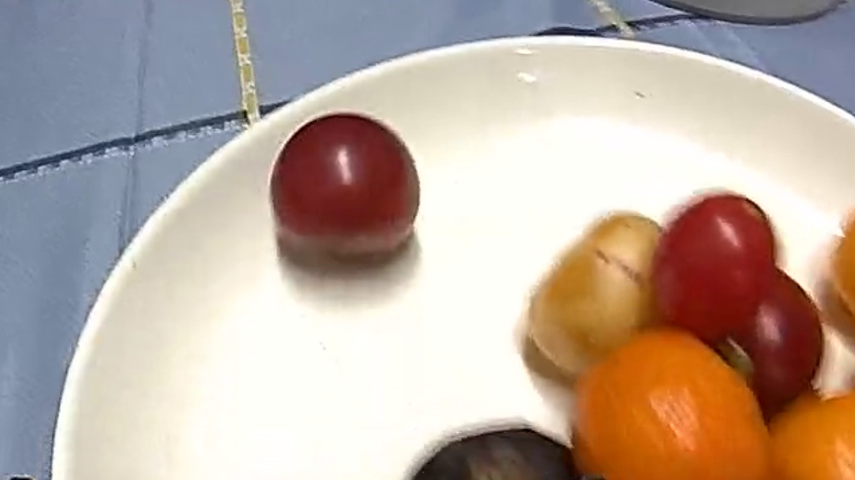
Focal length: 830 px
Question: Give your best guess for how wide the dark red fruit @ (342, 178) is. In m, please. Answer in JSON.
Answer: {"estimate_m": 0.039}

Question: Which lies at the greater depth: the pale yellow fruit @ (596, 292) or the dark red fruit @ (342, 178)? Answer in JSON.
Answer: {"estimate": "dark red fruit"}

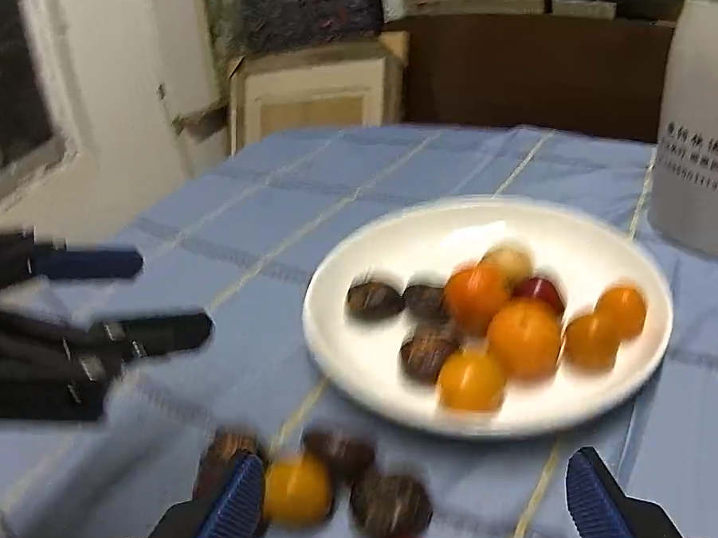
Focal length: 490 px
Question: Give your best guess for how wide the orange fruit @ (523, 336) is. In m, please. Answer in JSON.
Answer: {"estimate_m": 0.044}

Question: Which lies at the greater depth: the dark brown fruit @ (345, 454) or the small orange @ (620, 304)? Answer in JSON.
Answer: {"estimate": "small orange"}

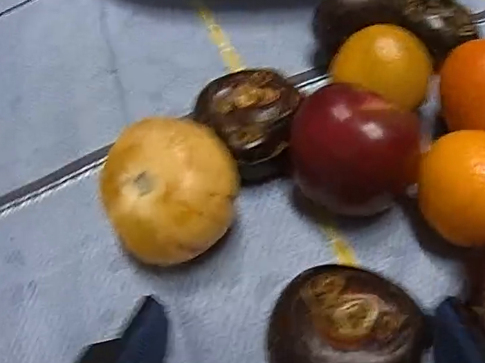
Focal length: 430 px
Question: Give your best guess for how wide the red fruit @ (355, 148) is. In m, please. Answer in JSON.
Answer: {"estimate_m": 0.038}

